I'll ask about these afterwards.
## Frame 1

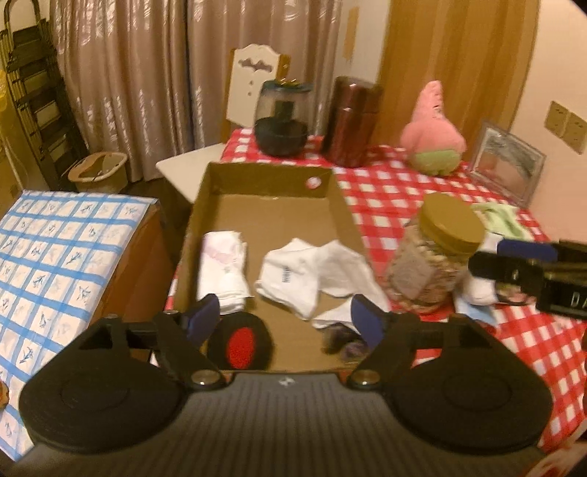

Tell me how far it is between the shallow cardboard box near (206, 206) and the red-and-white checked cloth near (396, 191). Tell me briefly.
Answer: Close to 0.380 m.
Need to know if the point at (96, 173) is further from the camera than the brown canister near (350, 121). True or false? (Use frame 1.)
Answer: true
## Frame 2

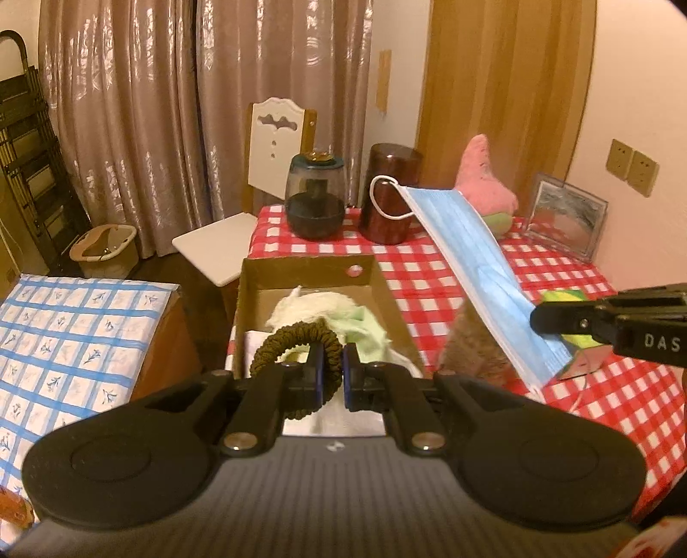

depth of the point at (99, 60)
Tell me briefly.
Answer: Around 1.023 m.
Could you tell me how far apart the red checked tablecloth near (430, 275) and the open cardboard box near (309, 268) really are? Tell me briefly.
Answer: Approximately 0.230 m.
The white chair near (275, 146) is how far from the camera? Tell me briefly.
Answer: It's roughly 1.150 m from the lens.
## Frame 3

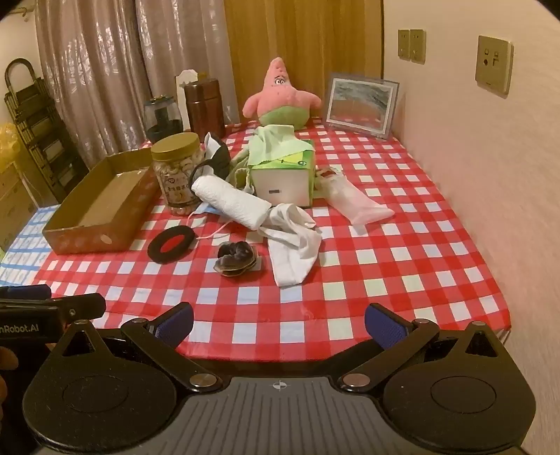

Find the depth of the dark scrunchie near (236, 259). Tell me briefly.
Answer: About 0.328 m from the camera.
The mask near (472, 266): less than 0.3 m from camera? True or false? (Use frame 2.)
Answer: true
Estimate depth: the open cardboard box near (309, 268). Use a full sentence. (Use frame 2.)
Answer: The camera is 0.503 m from the open cardboard box near (309, 268).
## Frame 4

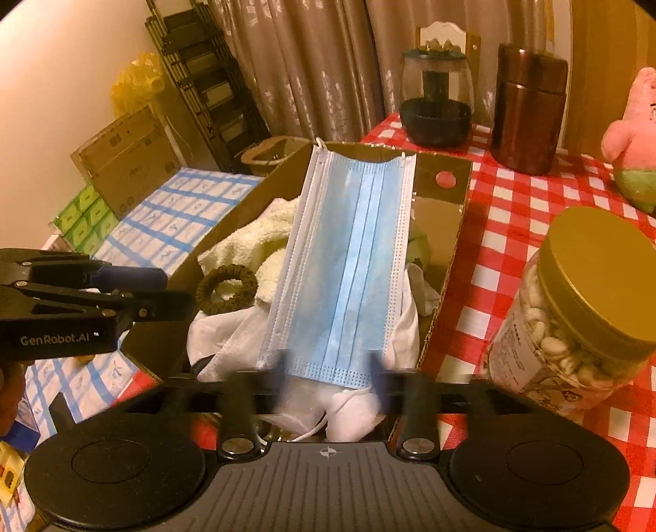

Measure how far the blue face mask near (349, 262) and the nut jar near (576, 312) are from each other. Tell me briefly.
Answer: Best guess: 0.153 m.
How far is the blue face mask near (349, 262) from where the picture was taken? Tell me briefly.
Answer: Roughly 0.220 m from the viewpoint.
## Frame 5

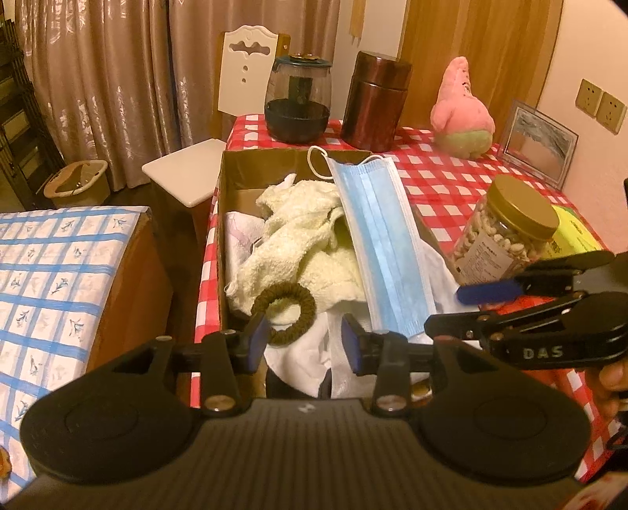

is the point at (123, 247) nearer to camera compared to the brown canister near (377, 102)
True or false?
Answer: false
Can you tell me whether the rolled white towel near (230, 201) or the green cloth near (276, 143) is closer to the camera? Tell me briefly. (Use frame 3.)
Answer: The rolled white towel is closer to the camera.
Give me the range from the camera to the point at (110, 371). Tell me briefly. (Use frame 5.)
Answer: Estimated at 0.064 m.
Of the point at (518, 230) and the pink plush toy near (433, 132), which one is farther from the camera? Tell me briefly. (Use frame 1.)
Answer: It would be the pink plush toy near (433, 132).
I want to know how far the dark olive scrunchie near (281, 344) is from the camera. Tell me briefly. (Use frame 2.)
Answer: 0.142 m, roughly.
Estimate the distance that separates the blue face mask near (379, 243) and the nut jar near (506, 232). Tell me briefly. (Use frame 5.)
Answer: About 0.132 m apart.
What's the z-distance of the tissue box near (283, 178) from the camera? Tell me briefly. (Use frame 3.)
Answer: I'd estimate 0.408 m.
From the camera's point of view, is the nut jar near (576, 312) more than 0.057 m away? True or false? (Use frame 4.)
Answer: true
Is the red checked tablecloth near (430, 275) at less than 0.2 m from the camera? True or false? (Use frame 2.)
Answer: false
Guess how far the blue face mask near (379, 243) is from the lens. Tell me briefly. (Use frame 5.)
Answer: About 0.258 m.
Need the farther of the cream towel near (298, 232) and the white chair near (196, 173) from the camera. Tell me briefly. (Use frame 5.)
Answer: The white chair is more distant.
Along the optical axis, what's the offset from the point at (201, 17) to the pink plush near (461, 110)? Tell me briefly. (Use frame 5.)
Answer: Roughly -0.488 m.
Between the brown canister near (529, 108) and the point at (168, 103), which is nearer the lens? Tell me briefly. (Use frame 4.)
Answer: The nearer one is the brown canister near (529, 108).
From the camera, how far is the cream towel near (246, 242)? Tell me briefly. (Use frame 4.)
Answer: It's roughly 0.246 m from the lens.
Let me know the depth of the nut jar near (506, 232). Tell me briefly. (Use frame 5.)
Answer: Maybe 0.237 m.
